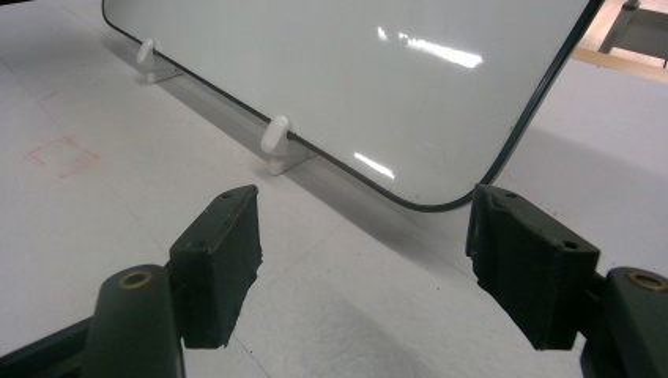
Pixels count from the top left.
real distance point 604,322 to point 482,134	10 cm
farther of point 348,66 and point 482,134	point 348,66
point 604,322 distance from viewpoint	6 cm
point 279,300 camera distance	15 cm
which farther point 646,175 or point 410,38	point 646,175
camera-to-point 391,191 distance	16 cm
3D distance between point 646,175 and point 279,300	24 cm
